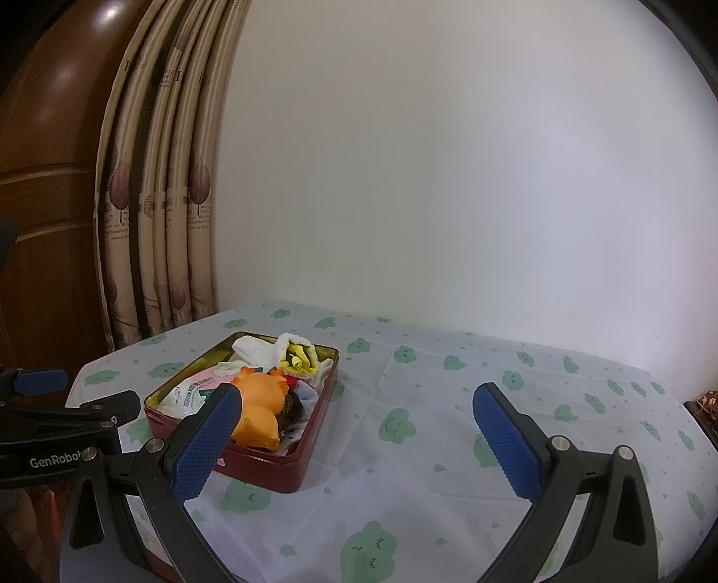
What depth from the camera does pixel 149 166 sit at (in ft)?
1.83

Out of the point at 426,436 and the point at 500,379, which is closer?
the point at 426,436

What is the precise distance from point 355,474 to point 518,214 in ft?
1.96

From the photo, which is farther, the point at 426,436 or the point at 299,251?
the point at 299,251

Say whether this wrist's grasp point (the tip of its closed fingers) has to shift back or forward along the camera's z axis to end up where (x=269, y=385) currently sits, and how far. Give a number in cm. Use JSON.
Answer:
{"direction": "forward", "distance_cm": 11.8}

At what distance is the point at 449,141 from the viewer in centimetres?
53.4

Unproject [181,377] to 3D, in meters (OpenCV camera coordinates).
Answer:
(-0.215, 0.090, 0.280)

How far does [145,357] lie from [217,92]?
0.89m

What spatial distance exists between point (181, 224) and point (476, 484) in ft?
3.15

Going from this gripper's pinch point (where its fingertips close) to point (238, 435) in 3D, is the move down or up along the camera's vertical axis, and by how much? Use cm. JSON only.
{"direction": "down", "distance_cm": 7.9}

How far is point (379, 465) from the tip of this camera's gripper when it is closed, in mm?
189

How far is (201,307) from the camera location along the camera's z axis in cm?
85.3

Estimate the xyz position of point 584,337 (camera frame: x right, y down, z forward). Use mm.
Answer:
(582, 85, 526)

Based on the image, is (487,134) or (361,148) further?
(361,148)

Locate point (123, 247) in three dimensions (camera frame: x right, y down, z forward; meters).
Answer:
(-0.649, -0.158, 0.550)

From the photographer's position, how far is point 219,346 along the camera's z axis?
1.233 ft

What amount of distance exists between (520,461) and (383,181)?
25.53 inches

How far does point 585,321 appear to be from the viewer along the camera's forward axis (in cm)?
51.7

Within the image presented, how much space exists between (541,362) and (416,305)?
33.4 cm

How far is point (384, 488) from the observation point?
227 mm

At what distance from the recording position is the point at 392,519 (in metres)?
0.19

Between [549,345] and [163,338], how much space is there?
0.88 m

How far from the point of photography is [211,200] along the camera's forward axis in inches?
31.87

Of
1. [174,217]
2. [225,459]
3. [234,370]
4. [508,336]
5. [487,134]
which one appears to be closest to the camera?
[225,459]

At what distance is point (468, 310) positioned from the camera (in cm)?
62.5

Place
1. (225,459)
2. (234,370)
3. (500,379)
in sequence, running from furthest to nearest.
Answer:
1. (500,379)
2. (234,370)
3. (225,459)

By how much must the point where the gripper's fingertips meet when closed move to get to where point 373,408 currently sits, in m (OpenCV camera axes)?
(0.021, 0.106, 0.229)
